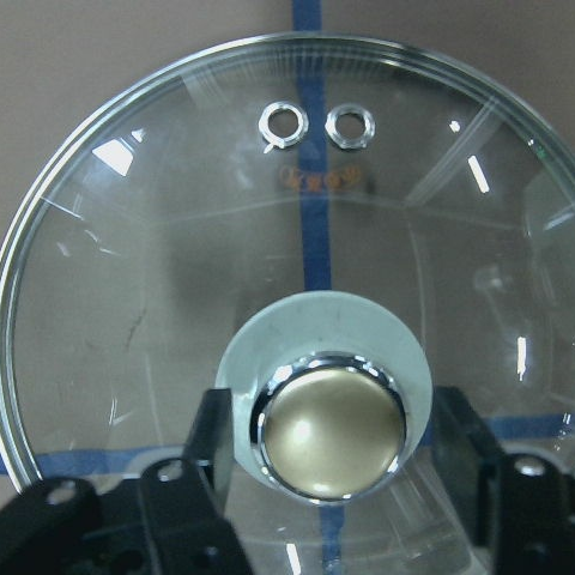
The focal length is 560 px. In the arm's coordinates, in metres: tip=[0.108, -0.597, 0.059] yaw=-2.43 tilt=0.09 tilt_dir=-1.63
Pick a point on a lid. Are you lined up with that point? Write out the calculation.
Lid: at (274, 168)
Where the gripper would land: (334, 421)
Error right in the image ≈ -0.015 m
Error up in the image ≈ 0.075 m
Image right, in the arm's axes = (cos(yaw), sin(yaw)) = (cos(-2.43), sin(-2.43)) = (-0.757, -0.653)
Image up, in the arm's axes = (-sin(yaw), cos(yaw)) = (0.653, -0.757)
Move = error right * image right + error up * image up = -0.015 * (-0.757, -0.653) + 0.075 * (0.653, -0.757) = (0.060, -0.047) m
Goal = tip + move = (0.108, -0.597) + (0.060, -0.047) = (0.168, -0.644) m
Distance to move = sqrt(0.060^2 + (-0.047)^2) = 0.076 m
Lined up (within 0.02 m)? 0.076 >= 0.02, so no
